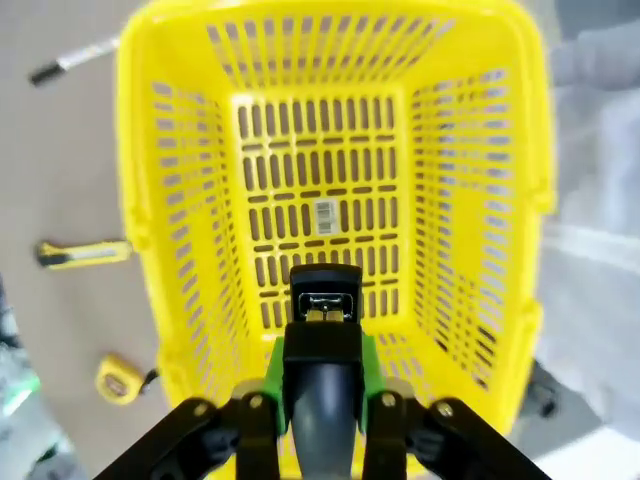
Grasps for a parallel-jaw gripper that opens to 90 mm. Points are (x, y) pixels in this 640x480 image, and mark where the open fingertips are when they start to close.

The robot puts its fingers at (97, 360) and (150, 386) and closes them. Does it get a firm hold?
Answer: Yes

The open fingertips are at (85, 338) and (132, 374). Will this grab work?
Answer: No

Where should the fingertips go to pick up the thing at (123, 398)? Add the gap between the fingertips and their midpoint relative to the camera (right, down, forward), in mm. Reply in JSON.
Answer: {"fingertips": [[96, 360], [147, 397]], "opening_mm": 84, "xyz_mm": [-263, 171, 411]}

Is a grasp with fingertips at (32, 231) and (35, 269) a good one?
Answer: No

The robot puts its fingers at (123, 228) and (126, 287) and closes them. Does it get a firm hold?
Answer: No

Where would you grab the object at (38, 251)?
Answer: [[79, 226], [84, 283]]

